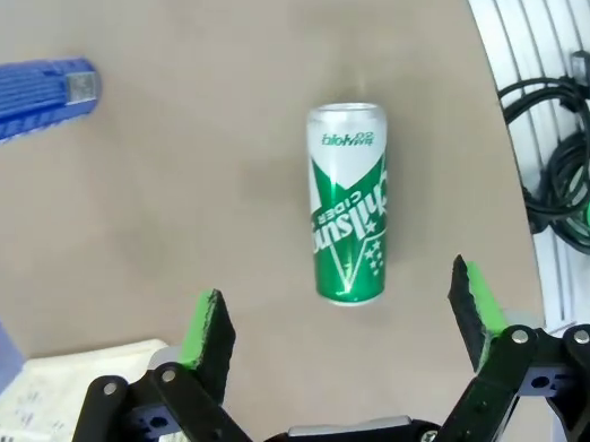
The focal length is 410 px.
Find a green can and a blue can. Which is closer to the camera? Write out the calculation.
Green can: at (348, 202), depth ~ 25.1 cm
Blue can: at (28, 103), depth ~ 20.6 cm
Compare the depths: 20.6 < 25.1
Answer: blue can
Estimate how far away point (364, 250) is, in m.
0.260
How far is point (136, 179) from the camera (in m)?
0.312
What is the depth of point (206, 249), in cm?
32.3
